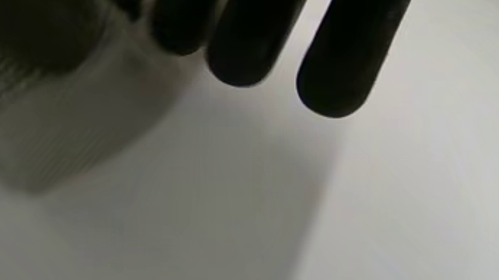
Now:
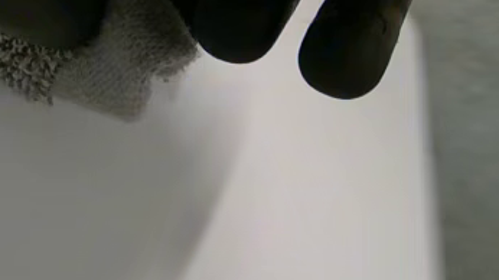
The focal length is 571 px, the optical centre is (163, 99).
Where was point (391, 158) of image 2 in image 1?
out of view
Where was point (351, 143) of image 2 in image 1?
out of view
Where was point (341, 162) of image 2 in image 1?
out of view
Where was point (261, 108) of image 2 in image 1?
out of view
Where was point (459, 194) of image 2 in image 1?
out of view
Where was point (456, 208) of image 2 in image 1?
out of view
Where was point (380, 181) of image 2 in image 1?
out of view
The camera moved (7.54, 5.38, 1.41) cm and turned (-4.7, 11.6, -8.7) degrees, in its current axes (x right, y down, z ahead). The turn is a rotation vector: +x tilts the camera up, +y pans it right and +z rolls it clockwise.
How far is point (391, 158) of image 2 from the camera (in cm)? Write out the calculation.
Same point in image 1: out of view, so can't triangulate
Depth ≈ 32.1 cm
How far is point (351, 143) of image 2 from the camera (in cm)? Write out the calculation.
Same point in image 1: out of view, so can't triangulate
Depth ≈ 29.2 cm
